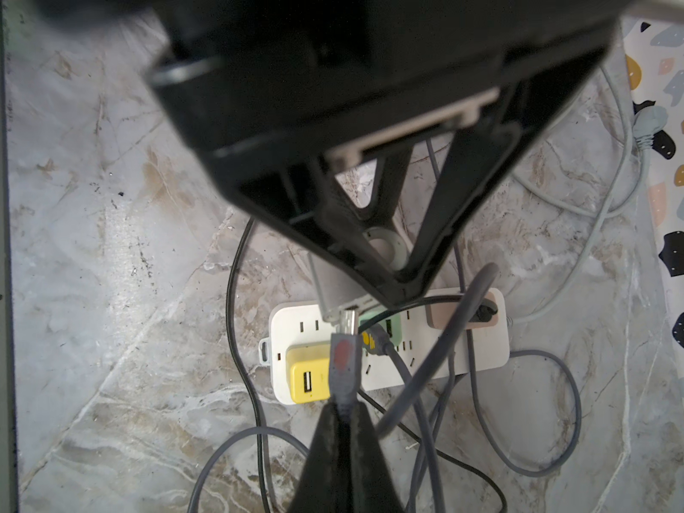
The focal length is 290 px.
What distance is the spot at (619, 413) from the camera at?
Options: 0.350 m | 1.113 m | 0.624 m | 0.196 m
0.350 m

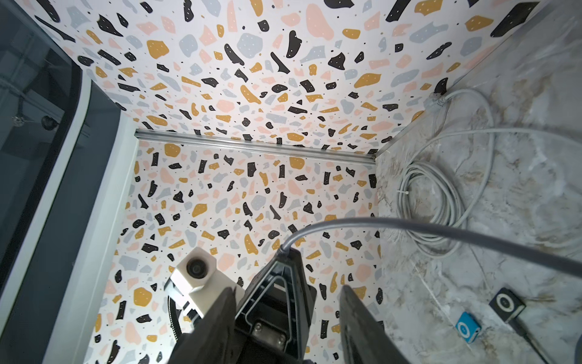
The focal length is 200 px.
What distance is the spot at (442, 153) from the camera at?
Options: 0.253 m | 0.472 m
0.472 m

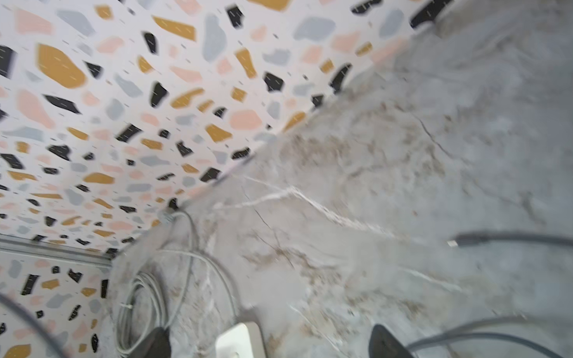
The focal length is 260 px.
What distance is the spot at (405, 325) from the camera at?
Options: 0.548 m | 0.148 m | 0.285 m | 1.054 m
0.285 m

